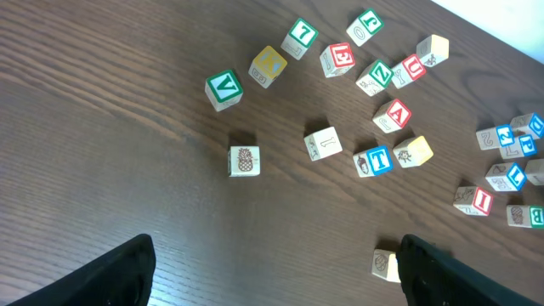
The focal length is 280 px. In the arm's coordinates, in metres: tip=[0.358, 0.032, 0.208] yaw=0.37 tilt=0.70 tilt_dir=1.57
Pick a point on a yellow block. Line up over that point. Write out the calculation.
Yellow block: at (269, 60)
Spot straight below the gripper: (214, 219)
Offset right in the image ≈ 0.049 m
Offset up in the image ≈ 0.175 m
Image right, in the arm's axes = (cos(yaw), sin(yaw)) = (cos(0.37), sin(0.37)) = (0.932, 0.362)
Image up, in the arm's axes = (-sin(yaw), cos(yaw)) = (-0.362, 0.932)
Move = offset right × image right + offset up × image up = 0.049 × (0.932, 0.362) + 0.175 × (-0.362, 0.932) = (-0.018, 0.181) m
Goal = tip + move = (0.358, 0.032) + (-0.018, 0.181) = (0.340, 0.213) m
Distance to move = √((-0.018)² + 0.181²) = 0.182 m
Lined up before moving (within 0.02 m)? 0.182 ≥ 0.02, so no
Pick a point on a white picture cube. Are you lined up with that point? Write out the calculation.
White picture cube: at (324, 145)
Spot straight below the gripper: (214, 219)
Offset right in the image ≈ 0.116 m
Offset up in the image ≈ 0.083 m
Image right, in the arm's axes = (cos(yaw), sin(yaw)) = (cos(0.37), sin(0.37)) = (0.932, 0.362)
Image up, in the arm's axes = (-sin(yaw), cos(yaw)) = (-0.362, 0.932)
Move = offset right × image right + offset up × image up = 0.116 × (0.932, 0.362) + 0.083 × (-0.362, 0.932) = (0.078, 0.119) m
Goal = tip + move = (0.358, 0.032) + (0.078, 0.119) = (0.436, 0.151) m
Distance to move = √(0.078² + 0.119²) = 0.142 m
Lined up (within 0.02 m)? 0.142 ≥ 0.02, so no
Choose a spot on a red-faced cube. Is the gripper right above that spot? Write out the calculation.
Red-faced cube: at (337, 58)
Spot straight below the gripper: (214, 219)
Offset right in the image ≈ 0.134 m
Offset up in the image ≈ 0.194 m
Image right, in the arm's axes = (cos(yaw), sin(yaw)) = (cos(0.37), sin(0.37)) = (0.932, 0.362)
Image up, in the arm's axes = (-sin(yaw), cos(yaw)) = (-0.362, 0.932)
Move = offset right × image right + offset up × image up = 0.134 × (0.932, 0.362) + 0.194 × (-0.362, 0.932) = (0.055, 0.229) m
Goal = tip + move = (0.358, 0.032) + (0.055, 0.229) = (0.413, 0.261) m
Distance to move = √(0.055² + 0.229²) = 0.236 m
Lined up (within 0.02 m)? 0.236 ≥ 0.02, so no
